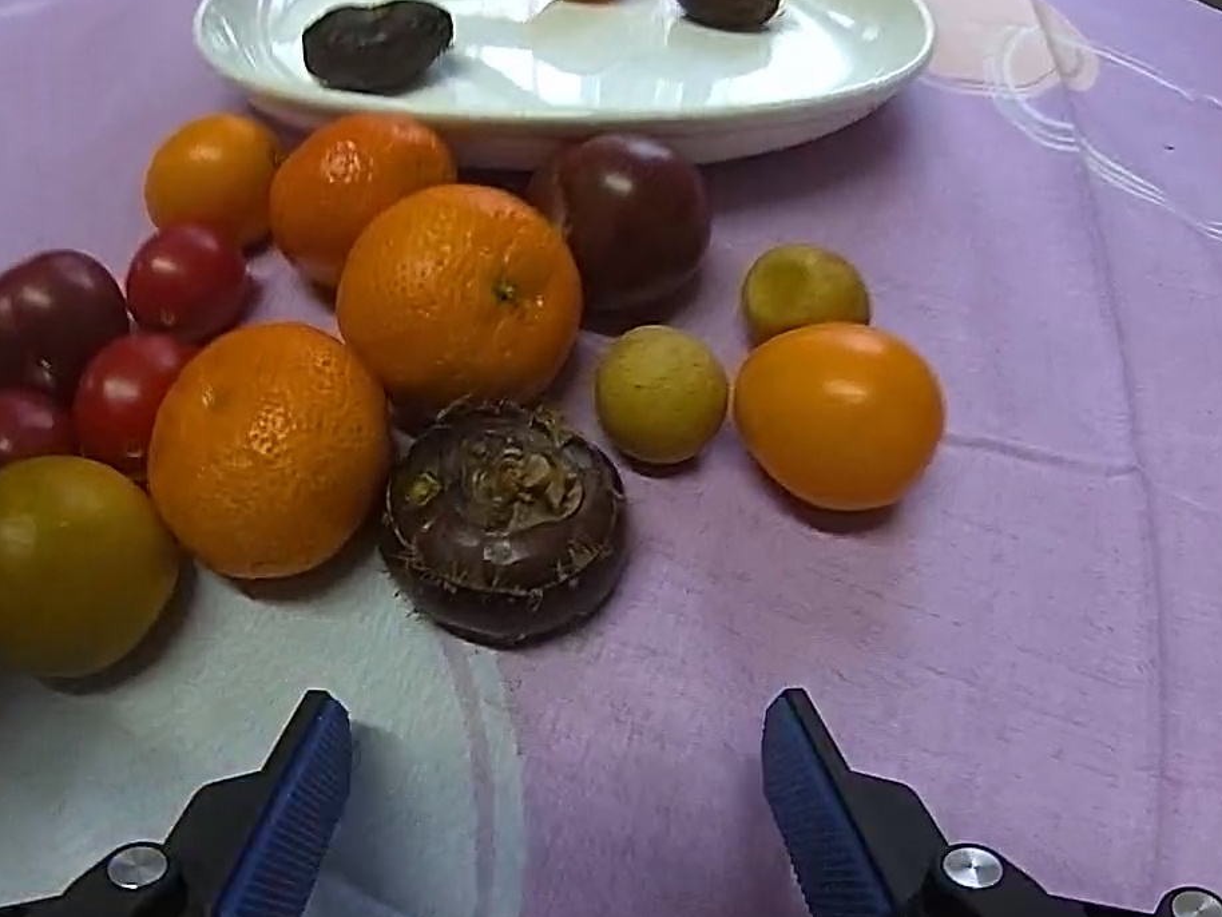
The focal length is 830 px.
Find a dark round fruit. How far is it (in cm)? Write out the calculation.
Pixel: (506, 517)
Edges: (411, 446), (600, 606)
Size in the image = √((600 - 411)² + (606 - 446)²) = 248 px
Actual size ≈ 4.1 cm
Distance = focal length · actual size / size in the image = 830 · 4.1 / 248 = 13.7 cm
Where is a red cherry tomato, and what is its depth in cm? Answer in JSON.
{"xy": [187, 282], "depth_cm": 16.6}
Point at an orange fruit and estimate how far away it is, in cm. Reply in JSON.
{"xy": [269, 457], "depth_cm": 12.3}
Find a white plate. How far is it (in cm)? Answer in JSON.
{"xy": [536, 64], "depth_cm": 24.9}
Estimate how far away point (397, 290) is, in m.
0.139
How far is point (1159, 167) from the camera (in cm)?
22.6
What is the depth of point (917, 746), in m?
0.125
